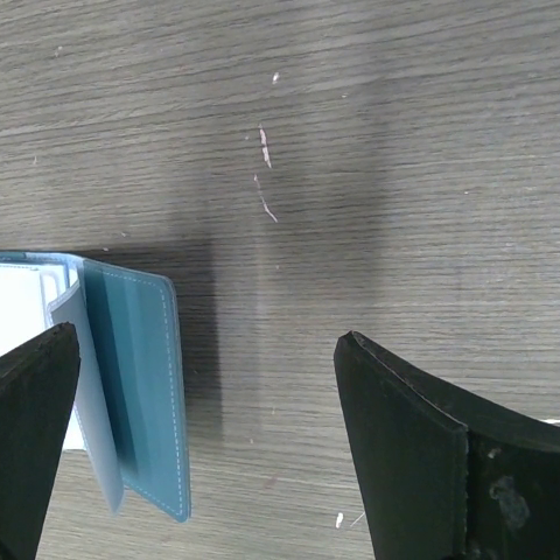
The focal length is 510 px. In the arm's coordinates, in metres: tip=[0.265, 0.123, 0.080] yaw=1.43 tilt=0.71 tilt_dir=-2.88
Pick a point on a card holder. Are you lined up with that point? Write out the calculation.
Card holder: at (5, 294)
Spot straight below the gripper: (261, 285)
Gap right in the image: about -0.123 m
Gap up in the image: about -0.011 m
Image right, in the arm's axes = (cos(yaw), sin(yaw)) = (cos(1.43), sin(1.43)) = (0.140, 0.990)
Image up, in the arm's axes = (-sin(yaw), cos(yaw)) = (-0.990, 0.140)
Move = gap right * image right + gap up * image up = -0.123 * (0.140, 0.990) + (-0.011) * (-0.990, 0.140) = (-0.006, -0.123) m
Target = tip + move = (0.265, 0.123) + (-0.006, -0.123) = (0.259, 0.000) m
Distance to move = sqrt((-0.006)^2 + (-0.123)^2) = 0.123 m
Lined up (within 0.02 m)? 0.123 >= 0.02, so no
